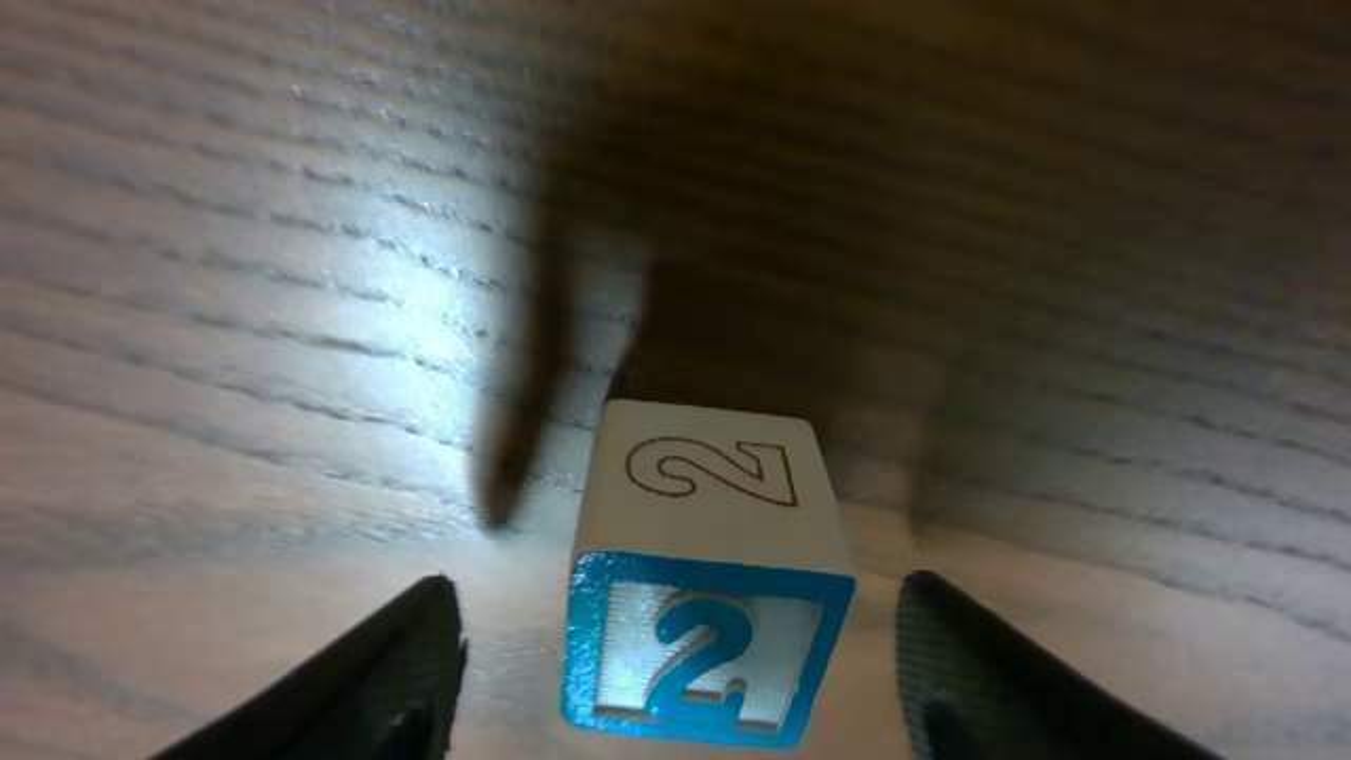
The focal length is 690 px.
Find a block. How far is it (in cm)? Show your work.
Pixel: (710, 590)
Opposite edges: (572, 562), (854, 590)
Span in the image = sqrt((854 - 572)**2 + (590 - 562)**2) = 283 px
Physical span ~ 2.9 cm
Depth = focal length * physical span / span in the image = 690 * 2.9 / 283 = 7.1 cm
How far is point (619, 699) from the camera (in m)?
0.079
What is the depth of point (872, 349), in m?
0.091
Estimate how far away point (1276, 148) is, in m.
0.079
